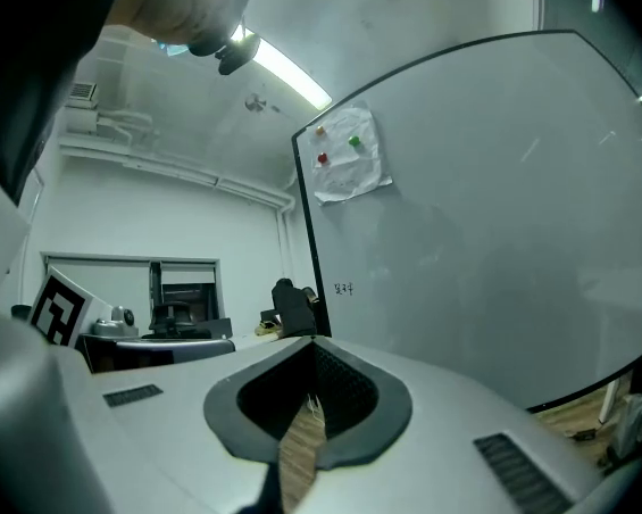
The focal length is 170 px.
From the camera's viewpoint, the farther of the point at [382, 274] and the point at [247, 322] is the point at [247, 322].
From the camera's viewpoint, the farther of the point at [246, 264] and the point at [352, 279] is the point at [246, 264].
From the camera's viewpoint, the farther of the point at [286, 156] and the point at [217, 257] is the point at [286, 156].
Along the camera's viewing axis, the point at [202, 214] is 2.1 m out.
